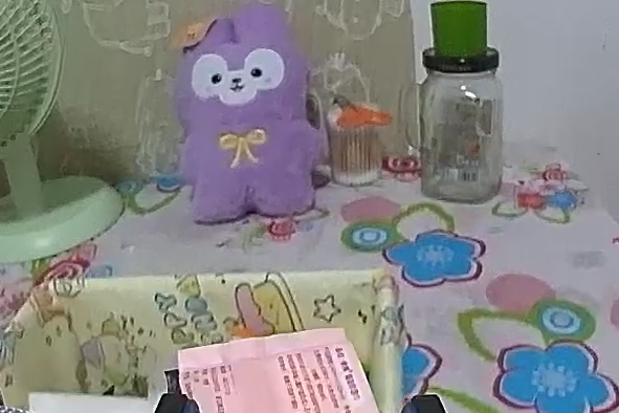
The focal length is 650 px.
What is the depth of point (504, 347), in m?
0.42
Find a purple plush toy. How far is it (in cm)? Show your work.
Location: (253, 150)
Opposite edges: (179, 117), (305, 105)
Apparent span = √((305 − 179)² + (117 − 105)²) = 127 px
Real span ≈ 12.7 cm
Depth = focal length × real span ÷ apparent span = 650 × 12.7 ÷ 127 = 65.0 cm
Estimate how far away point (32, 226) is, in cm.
62.8
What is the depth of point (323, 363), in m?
0.14
